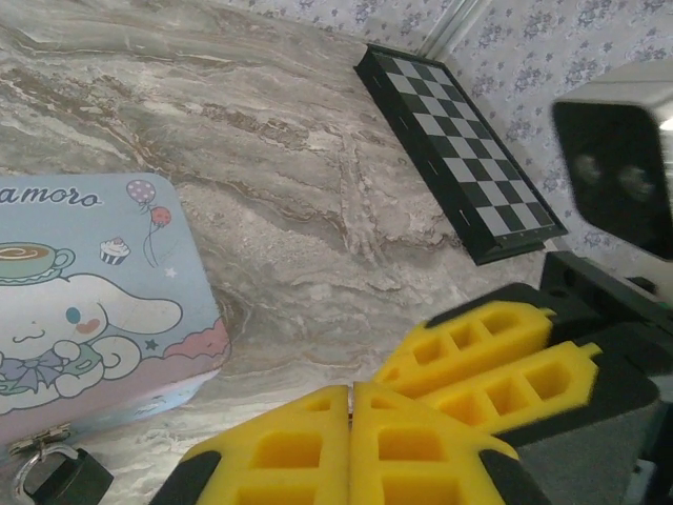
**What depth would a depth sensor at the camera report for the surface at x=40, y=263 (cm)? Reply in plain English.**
Its depth is about 19.4 centimeters.

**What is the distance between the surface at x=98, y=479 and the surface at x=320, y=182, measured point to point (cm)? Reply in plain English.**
Roughly 32.0 centimeters.

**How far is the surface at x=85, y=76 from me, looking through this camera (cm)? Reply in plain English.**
I'd estimate 36.5 centimeters.

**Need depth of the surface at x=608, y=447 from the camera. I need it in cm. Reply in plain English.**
Depth: 9.1 centimeters.

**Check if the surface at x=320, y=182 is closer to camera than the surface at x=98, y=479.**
no

